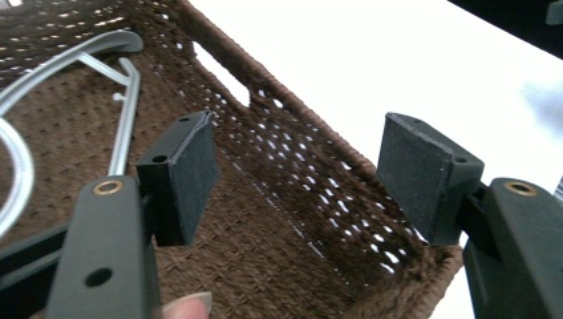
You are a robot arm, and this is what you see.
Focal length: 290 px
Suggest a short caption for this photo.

Gripper over a brown woven basket

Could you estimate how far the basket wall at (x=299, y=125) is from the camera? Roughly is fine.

approximately 18 cm

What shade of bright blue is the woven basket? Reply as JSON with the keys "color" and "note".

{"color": "brown", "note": "The woven basket is dark brown, not bright blue."}

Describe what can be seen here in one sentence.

Two dark gripper fingers reach over a brown woven basket with a slot in its side and a light grey plastic item inside, with a bright white surface beyond it and a fingertip at the bottom edge.

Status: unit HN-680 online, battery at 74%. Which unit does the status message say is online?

The unit reported online is HN-680.

